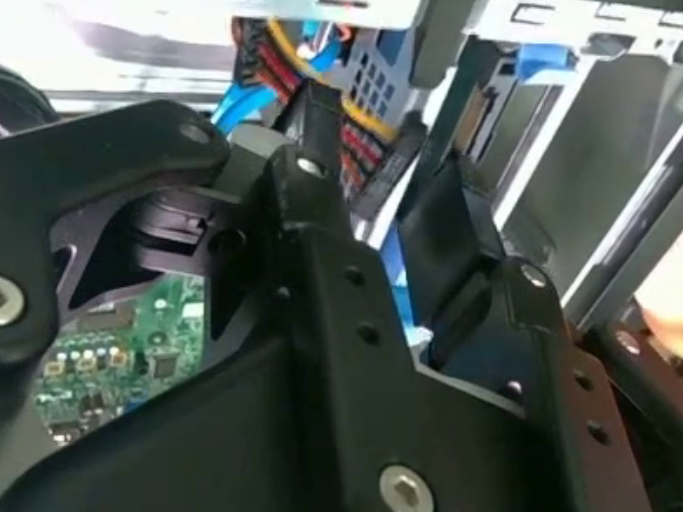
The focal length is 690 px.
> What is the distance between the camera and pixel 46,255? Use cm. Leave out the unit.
7.9
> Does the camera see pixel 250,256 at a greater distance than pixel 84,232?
yes
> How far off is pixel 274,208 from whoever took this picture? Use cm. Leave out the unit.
11.2
